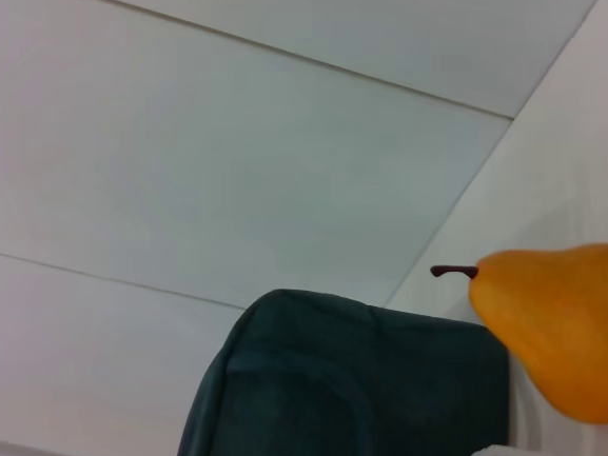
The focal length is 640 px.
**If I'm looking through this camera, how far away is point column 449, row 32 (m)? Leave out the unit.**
0.437

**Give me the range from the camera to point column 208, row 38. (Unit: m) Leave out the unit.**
0.454

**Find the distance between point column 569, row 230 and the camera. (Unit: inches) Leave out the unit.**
14.6

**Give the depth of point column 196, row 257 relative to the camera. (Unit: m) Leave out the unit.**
0.671

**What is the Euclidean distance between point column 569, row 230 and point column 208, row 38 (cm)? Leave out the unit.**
27.3

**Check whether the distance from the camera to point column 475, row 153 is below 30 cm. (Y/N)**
N

